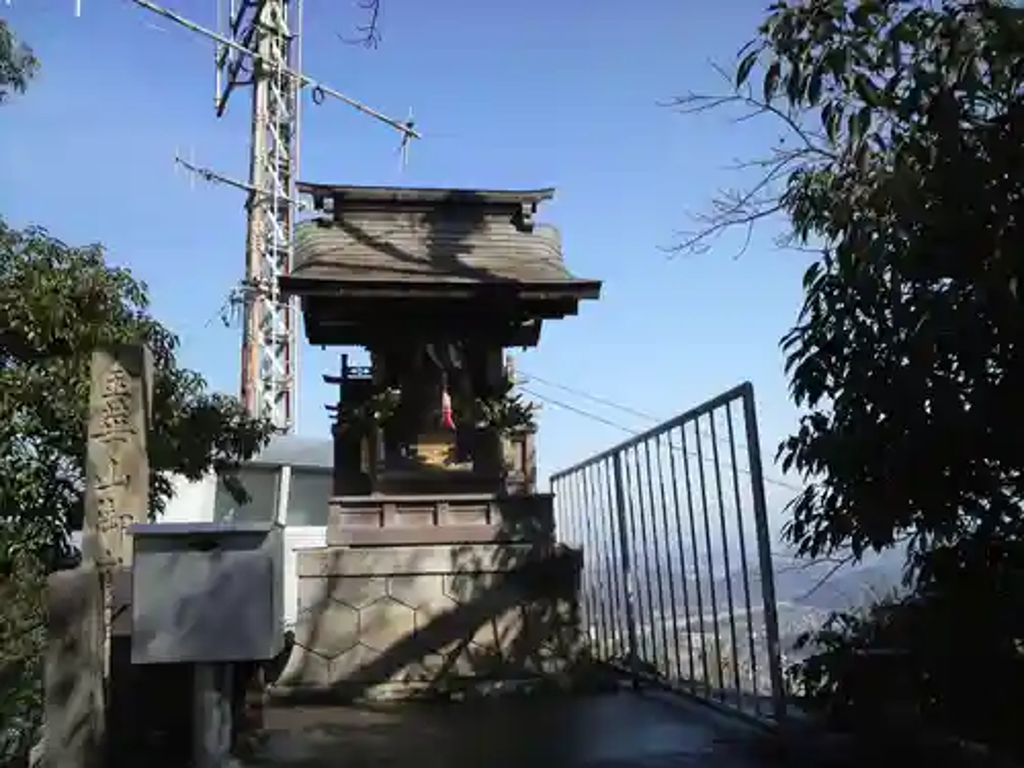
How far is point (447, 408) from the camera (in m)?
8.086
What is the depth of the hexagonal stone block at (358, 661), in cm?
618.8
